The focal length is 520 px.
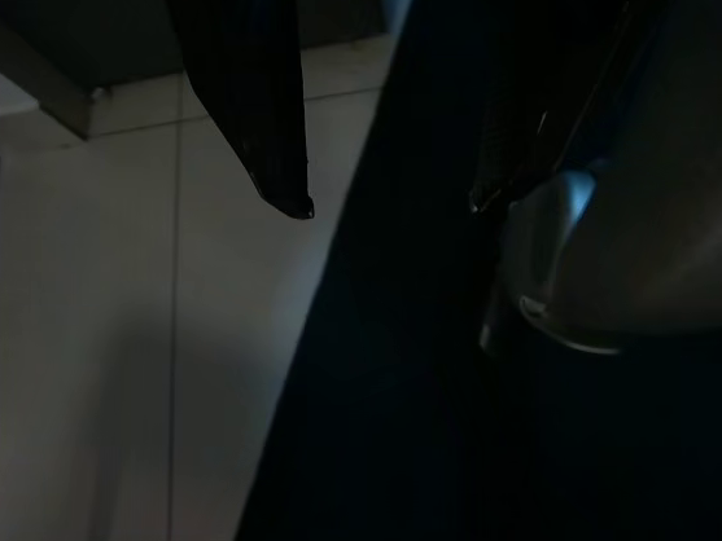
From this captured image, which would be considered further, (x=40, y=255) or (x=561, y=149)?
(x=40, y=255)

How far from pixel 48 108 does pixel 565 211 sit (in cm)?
80.6

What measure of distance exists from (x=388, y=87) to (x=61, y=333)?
0.628 meters

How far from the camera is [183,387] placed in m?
0.718

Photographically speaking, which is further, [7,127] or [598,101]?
[7,127]

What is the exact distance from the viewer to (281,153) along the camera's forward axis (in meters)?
0.082

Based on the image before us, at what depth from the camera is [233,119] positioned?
75 millimetres

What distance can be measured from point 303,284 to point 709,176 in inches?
23.39

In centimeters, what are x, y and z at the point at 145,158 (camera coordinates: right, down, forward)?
(-35.1, -18.3, 82.4)

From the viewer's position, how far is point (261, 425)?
0.676 m

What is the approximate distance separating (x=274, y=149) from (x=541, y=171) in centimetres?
4.3

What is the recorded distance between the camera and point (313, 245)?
0.729 metres

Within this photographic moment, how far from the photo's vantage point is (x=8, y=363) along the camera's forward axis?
779 mm

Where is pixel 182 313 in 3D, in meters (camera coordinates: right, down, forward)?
(-0.263, 0.064, 0.747)

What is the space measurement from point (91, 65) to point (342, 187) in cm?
45.3

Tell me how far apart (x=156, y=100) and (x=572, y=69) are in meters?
0.907

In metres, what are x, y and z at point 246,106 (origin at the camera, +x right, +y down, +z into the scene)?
(-0.016, -0.023, 0.072)

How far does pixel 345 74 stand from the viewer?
810mm

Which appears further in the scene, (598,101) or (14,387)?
(14,387)

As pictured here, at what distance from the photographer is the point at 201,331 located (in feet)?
2.407

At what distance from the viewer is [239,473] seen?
664 mm
